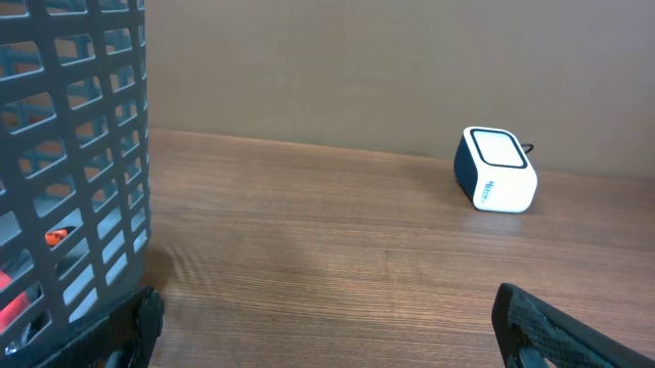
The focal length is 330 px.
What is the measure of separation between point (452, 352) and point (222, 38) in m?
0.551

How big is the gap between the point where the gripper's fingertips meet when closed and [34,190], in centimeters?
15.5

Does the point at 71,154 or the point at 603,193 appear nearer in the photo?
the point at 71,154

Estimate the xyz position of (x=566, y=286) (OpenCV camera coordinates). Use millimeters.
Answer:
(265, 113, 364)

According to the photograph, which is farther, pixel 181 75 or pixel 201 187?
pixel 181 75

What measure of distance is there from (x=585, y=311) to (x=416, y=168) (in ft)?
1.037

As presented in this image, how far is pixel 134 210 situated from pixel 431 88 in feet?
1.662

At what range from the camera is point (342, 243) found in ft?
1.274

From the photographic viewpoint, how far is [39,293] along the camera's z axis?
185 mm

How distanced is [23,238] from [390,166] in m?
0.497

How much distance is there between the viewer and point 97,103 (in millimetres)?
187

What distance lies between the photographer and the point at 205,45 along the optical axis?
0.558 metres

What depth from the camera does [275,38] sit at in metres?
0.550

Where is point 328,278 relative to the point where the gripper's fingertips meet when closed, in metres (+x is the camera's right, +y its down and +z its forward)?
(0.001, 0.062, 0.243)

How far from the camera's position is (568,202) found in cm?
53.3

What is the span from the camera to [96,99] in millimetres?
188

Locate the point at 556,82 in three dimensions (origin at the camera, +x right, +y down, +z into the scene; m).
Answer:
(0.399, -0.179, 0.574)

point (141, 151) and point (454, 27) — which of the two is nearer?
point (141, 151)

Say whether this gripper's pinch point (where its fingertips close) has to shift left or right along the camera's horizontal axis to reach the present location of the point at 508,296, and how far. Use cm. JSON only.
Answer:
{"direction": "right", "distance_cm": 4.9}

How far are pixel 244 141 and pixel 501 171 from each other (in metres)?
0.426

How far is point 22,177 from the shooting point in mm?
149

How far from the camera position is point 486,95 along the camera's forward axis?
0.589 metres

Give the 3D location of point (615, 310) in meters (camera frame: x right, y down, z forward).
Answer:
(0.298, 0.130, 0.340)

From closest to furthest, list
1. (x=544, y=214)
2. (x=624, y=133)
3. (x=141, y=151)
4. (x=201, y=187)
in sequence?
(x=141, y=151) → (x=201, y=187) → (x=544, y=214) → (x=624, y=133)

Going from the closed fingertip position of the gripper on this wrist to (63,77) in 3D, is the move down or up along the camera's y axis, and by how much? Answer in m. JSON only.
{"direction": "up", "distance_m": 0.086}

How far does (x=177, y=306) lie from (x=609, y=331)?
40.5 cm

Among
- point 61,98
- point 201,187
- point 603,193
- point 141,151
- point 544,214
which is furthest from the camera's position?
point 603,193
